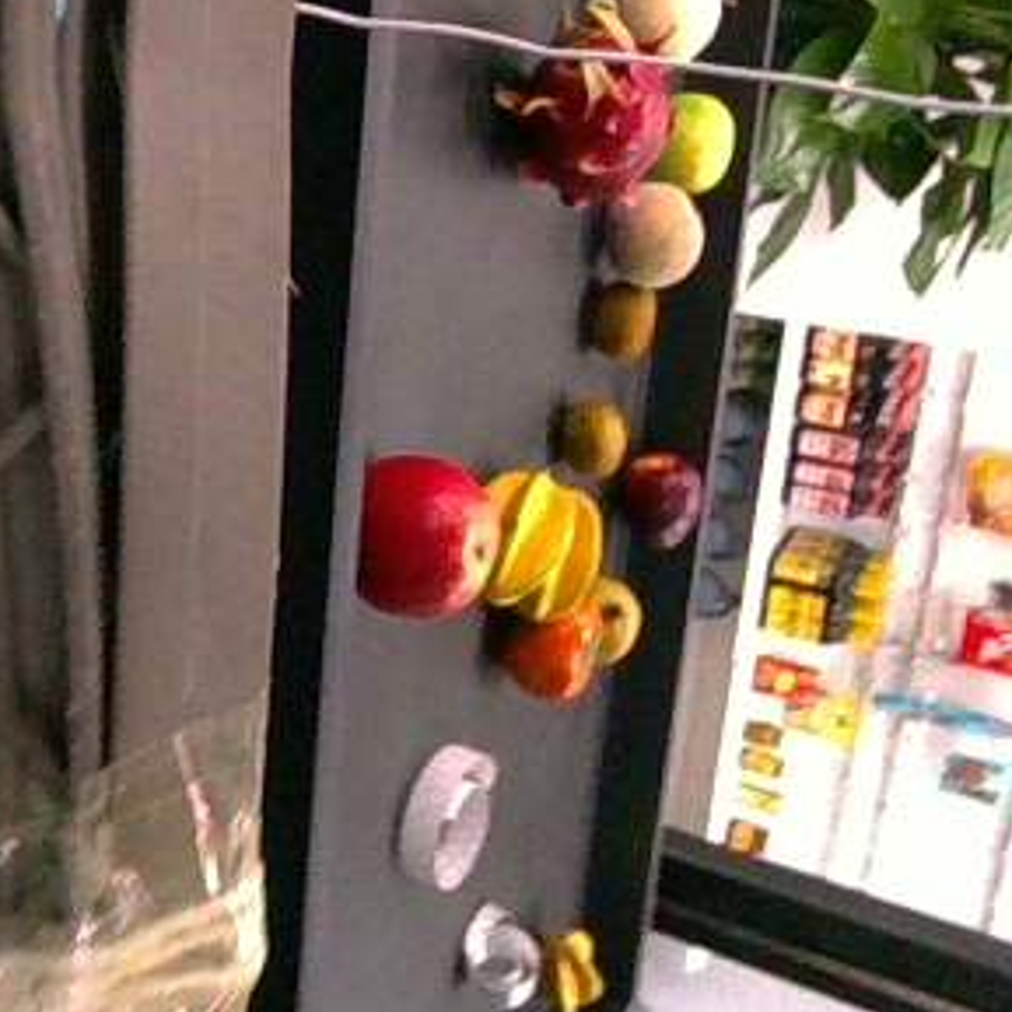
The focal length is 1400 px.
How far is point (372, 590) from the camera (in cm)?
83.1
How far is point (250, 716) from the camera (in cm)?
9.8
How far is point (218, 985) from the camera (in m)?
0.100
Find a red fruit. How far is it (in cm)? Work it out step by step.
Position in the image: (432, 516)
Opposite edges: (423, 618), (435, 461)
Size in pixels = √((435 − 423)² + (618 − 461)²) = 157 px
Actual size ≈ 9.3 cm
Depth = focal length × actual size / size in pixels = 1400 × 9.3 / 157 = 82.9 cm
